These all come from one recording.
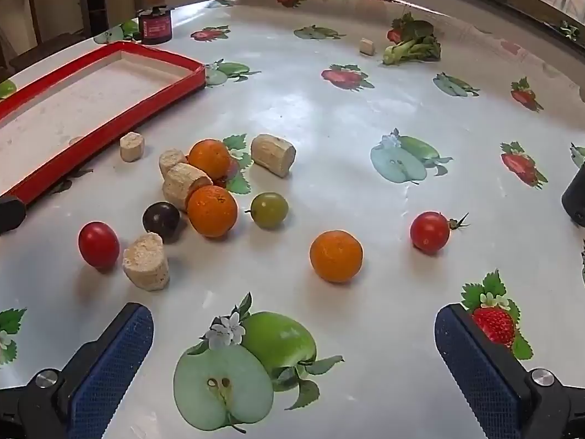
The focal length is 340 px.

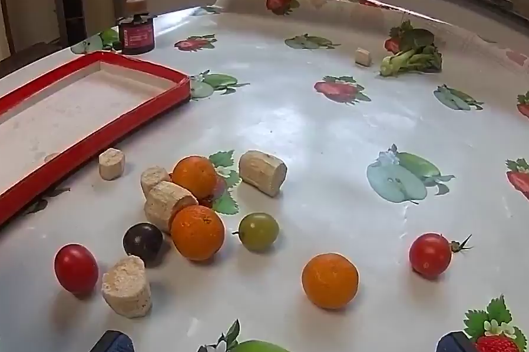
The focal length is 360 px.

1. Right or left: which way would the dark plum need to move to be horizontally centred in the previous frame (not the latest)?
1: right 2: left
1
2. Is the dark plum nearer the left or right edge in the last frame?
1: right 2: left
2
